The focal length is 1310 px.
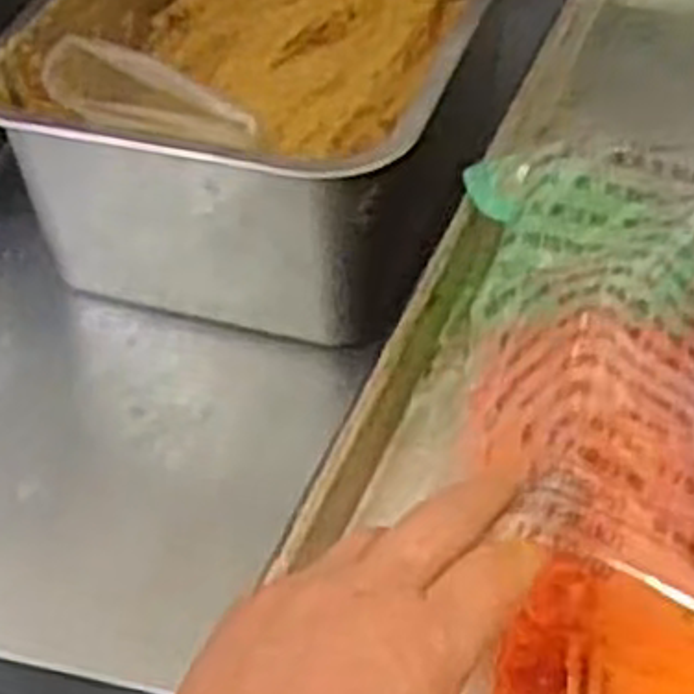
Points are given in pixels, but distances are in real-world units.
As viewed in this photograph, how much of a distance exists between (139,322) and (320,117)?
191 mm

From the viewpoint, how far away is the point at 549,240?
0.56 metres

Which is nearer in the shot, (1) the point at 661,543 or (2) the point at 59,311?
(1) the point at 661,543

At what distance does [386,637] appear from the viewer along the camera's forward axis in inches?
13.09

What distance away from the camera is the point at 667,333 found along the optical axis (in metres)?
0.47

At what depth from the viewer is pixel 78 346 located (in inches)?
32.38

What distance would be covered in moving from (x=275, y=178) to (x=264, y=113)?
214 mm

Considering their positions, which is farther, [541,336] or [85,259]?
[85,259]

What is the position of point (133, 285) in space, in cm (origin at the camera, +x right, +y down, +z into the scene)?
(-13.1, -3.8, 79.6)

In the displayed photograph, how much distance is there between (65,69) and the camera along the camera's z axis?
2.162ft

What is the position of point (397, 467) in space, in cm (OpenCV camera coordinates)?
(2.2, 5.2, 56.9)

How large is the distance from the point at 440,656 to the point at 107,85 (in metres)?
0.42

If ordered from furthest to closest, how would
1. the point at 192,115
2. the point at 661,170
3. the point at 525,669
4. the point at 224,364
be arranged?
the point at 224,364 → the point at 192,115 → the point at 661,170 → the point at 525,669

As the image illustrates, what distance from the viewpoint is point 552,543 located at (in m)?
0.36

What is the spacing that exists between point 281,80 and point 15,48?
7.69 inches

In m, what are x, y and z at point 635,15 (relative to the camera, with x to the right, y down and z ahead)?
(0.178, -0.205, 0.828)

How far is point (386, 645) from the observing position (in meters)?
0.33

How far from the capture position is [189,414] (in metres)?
0.75

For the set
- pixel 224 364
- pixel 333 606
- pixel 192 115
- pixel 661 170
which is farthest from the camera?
pixel 224 364

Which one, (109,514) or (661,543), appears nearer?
(661,543)

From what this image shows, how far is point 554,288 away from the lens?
0.49 meters

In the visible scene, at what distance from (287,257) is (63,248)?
0.16 metres

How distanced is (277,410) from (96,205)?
0.16 m
